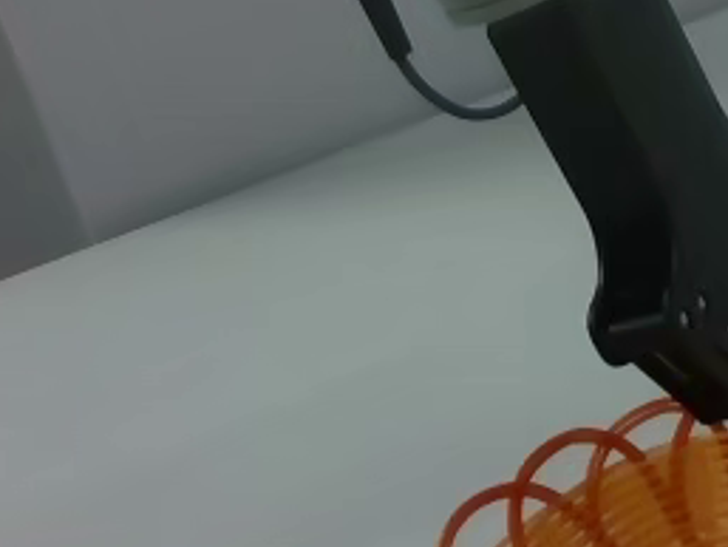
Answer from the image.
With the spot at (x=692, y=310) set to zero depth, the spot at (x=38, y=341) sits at 15.7 inches.
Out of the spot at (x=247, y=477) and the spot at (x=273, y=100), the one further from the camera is the spot at (x=273, y=100).
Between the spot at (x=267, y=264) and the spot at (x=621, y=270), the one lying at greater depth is the spot at (x=267, y=264).
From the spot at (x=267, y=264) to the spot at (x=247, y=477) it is 8.0 inches.
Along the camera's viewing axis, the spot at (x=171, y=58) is 35.1 inches out.
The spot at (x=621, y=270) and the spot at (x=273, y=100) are 20.6 inches apart.
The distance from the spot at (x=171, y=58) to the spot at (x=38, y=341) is 6.9 inches.
